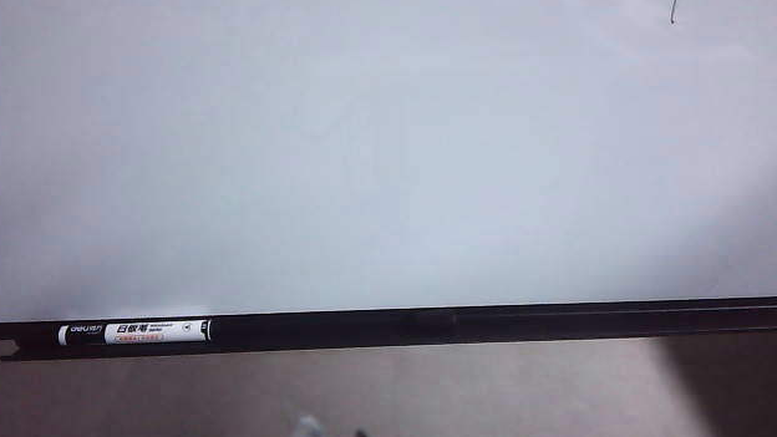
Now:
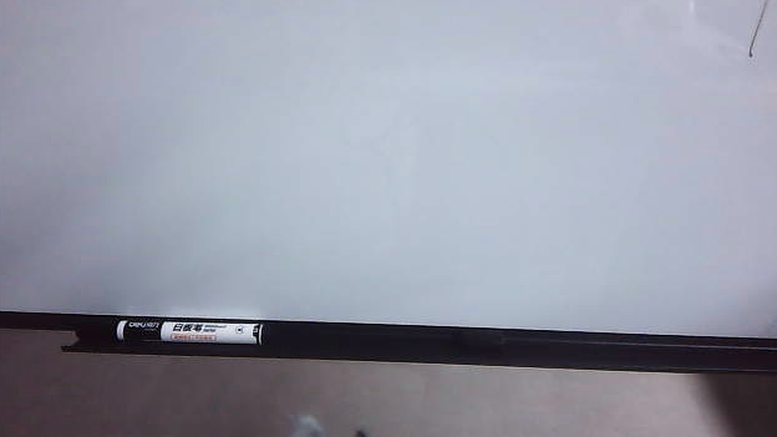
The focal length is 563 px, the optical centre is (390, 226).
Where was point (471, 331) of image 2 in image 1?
[423, 312]
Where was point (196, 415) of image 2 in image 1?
[162, 417]
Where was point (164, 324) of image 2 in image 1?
[108, 326]
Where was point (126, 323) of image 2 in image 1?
[67, 328]
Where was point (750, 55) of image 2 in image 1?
[671, 22]
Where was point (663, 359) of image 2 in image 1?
[610, 326]
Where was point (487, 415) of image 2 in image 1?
[456, 394]
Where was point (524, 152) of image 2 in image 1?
[463, 130]
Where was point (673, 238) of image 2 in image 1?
[612, 207]
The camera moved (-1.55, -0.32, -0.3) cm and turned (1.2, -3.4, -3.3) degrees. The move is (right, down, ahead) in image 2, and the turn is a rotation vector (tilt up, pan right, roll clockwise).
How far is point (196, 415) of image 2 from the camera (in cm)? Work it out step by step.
Match in image 1: (162, 417)
Lens distortion: small
Corrected for the turn = (162, 417) rotated by (-1.2, 3.4, 3.3) degrees = (188, 413)
Disparity in x = 188 − 196 = -8 px, too small to triangulate
Estimated depth ≈ 129.7 cm
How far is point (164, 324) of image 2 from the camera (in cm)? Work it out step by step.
Match in image 1: (108, 326)
Lens distortion: small
Corrected for the turn = (108, 326) rotated by (-1.2, 3.4, 3.3) degrees = (142, 320)
Disparity in x = 142 − 164 = -22 px
Pixels from centre = 142 − 390 = -248 px
Depth = (focal length × move right − pixels from centre × move ahead) ÷ disparity = (563 × (-1.55) − (-248) × (-0.3)) ÷ (-22) = (-872.65 − 74.4) ÷ (-22) = -947.05 ÷ (-22) = 43.0 cm
